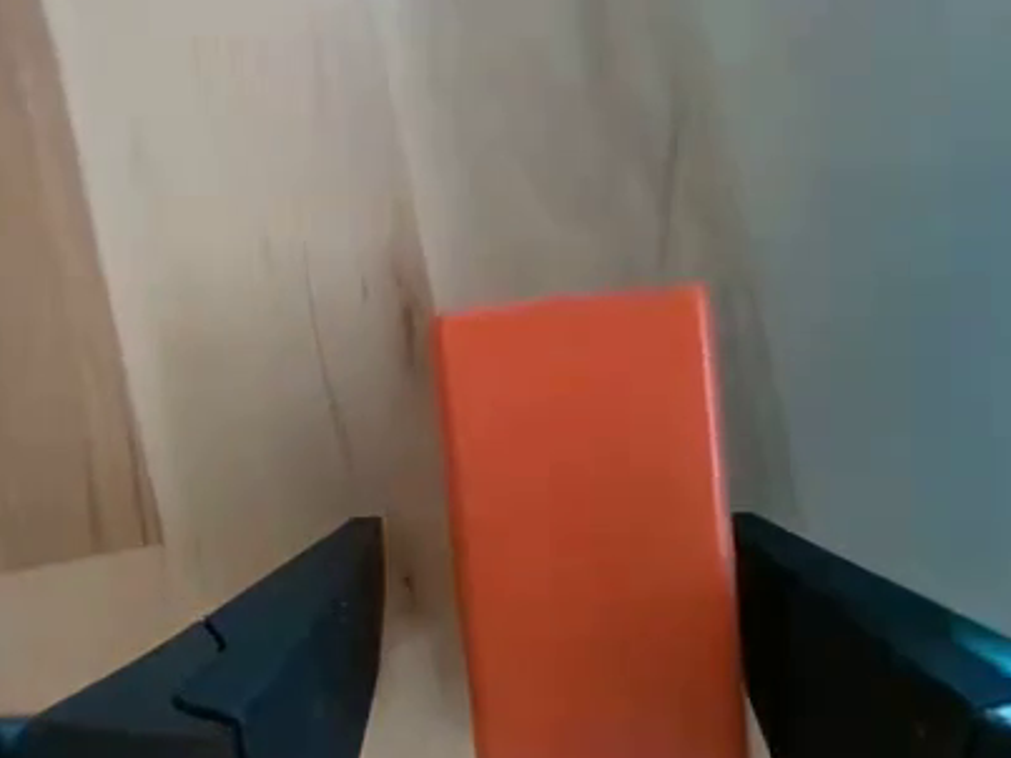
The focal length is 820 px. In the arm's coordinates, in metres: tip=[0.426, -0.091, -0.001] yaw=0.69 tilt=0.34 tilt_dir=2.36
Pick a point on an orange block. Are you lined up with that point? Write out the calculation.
Orange block: pixel (578, 372)
Spot straight below the gripper: (561, 547)
Offset right in the image ~ -0.001 m
Offset up in the image ~ 0.023 m
Image right, in the arm's axes = (cos(yaw), sin(yaw)) = (cos(0.69), sin(0.69)) = (0.771, 0.637)
Image up, in the arm's axes = (-sin(yaw), cos(yaw)) = (-0.637, 0.771)
Move = offset right * image right + offset up * image up = -0.001 * (0.771, 0.637) + 0.023 * (-0.637, 0.771) = (-0.015, 0.017) m
Target = tip + move = (0.426, -0.091) + (-0.015, 0.017) = (0.411, -0.074) m
Length of the move = sqrt((-0.015)**2 + 0.017**2) = 0.023 m
Lined up (within 0.02 m)? 0.023 >= 0.02, so no
